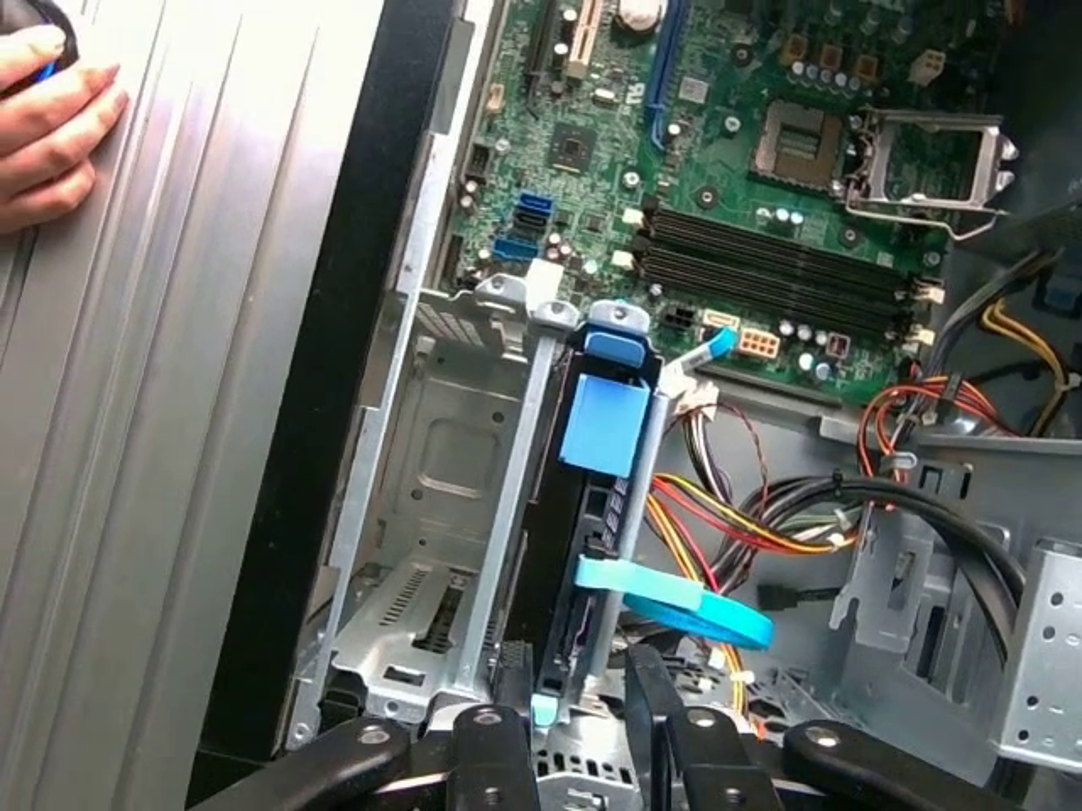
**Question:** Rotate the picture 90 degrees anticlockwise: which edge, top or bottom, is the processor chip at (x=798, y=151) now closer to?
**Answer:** top

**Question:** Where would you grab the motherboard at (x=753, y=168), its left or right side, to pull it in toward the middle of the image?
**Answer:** left

